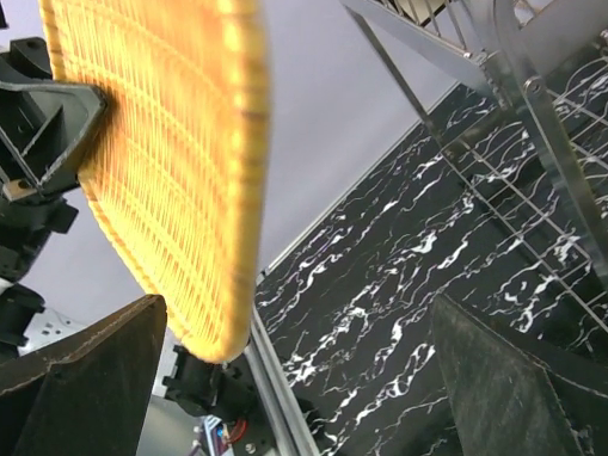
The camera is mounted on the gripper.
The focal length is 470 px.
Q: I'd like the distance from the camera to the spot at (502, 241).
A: 59.6 cm.
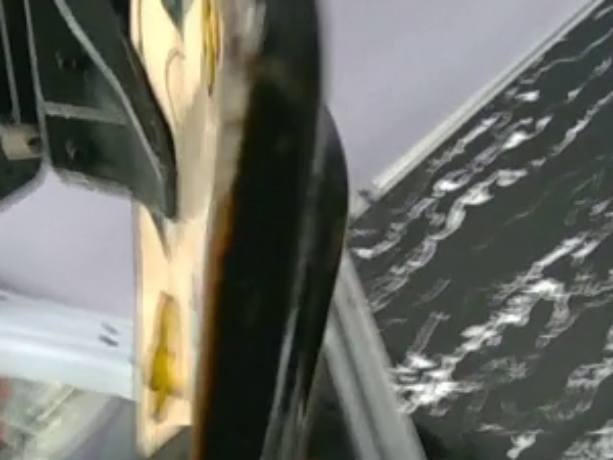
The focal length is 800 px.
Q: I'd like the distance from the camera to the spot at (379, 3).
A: 80.8 cm.
